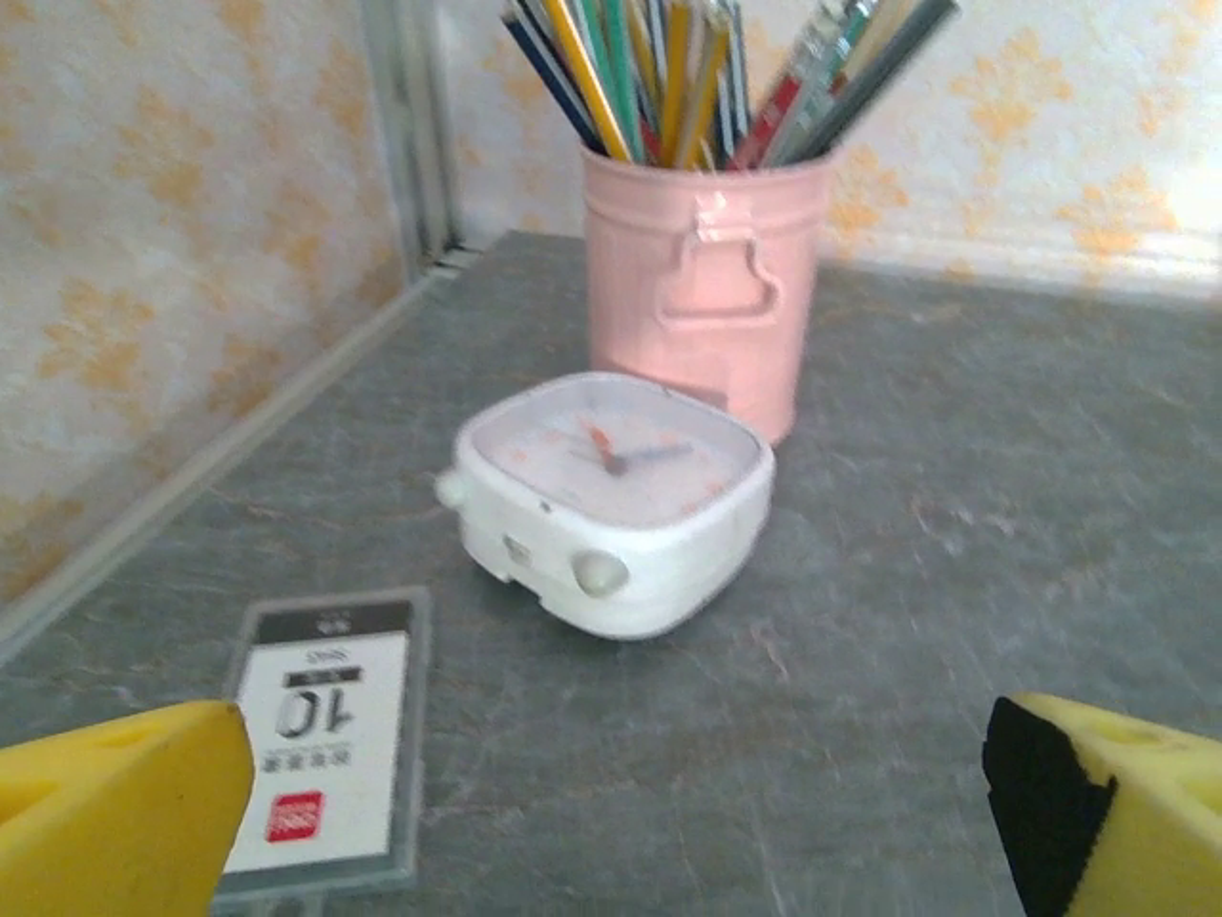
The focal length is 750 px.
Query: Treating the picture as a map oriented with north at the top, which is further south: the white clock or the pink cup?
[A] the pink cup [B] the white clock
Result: [B] the white clock
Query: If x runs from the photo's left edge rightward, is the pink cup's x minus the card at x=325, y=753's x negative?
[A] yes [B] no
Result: [B] no
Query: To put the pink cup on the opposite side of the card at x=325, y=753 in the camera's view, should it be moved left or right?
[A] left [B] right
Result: [A] left
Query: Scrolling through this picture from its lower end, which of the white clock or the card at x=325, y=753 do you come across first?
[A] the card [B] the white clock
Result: [A] the card
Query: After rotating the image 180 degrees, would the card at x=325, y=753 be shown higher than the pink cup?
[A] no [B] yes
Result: [B] yes
